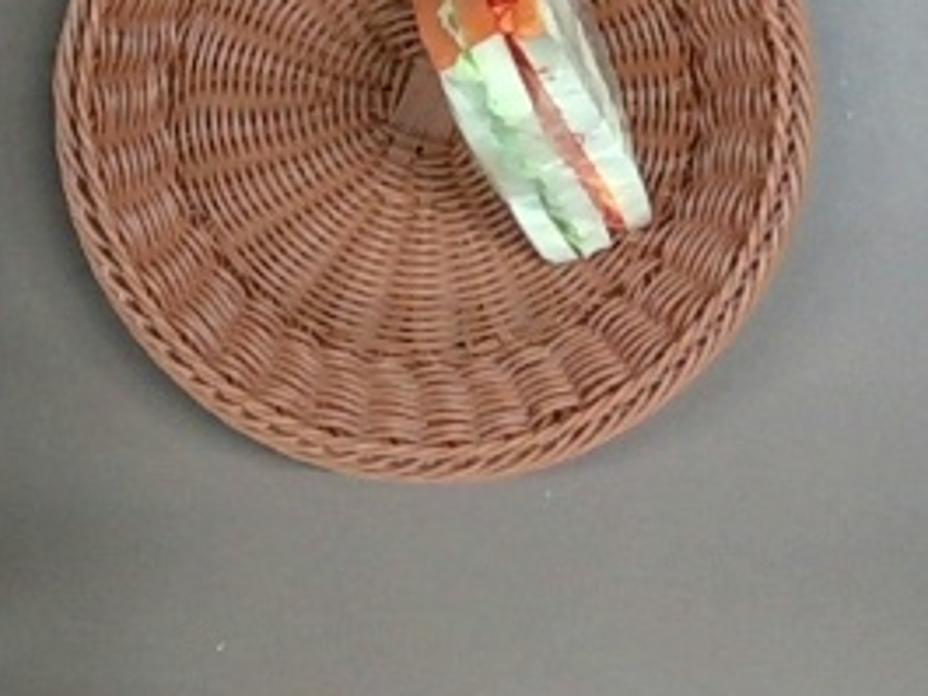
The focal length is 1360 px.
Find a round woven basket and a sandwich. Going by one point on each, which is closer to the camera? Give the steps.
Round woven basket: pixel (225, 141), depth ~ 56.1 cm
Sandwich: pixel (520, 75), depth ~ 46.6 cm
Compare the depths: 46.6 < 56.1
Closer: sandwich
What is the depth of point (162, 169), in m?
0.555
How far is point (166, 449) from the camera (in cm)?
58.1
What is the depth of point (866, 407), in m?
0.585
